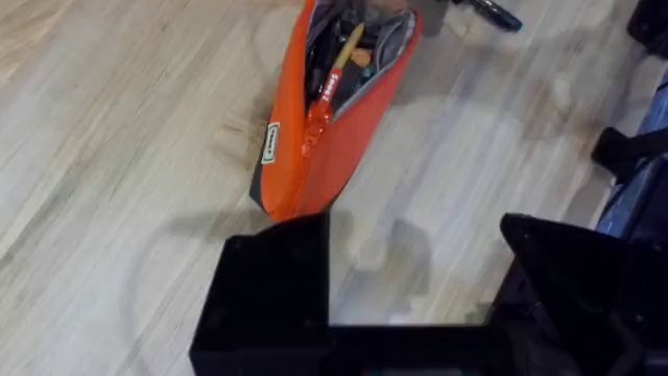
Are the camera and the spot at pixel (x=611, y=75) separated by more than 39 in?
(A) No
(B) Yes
(A)
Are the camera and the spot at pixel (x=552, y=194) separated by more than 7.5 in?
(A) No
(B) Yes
(B)
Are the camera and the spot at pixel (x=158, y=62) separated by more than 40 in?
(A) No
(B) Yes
(A)
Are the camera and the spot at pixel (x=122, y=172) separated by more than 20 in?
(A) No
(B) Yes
(A)
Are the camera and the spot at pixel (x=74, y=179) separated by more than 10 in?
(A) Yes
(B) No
(A)
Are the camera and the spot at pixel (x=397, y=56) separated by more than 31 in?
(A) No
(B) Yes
(A)
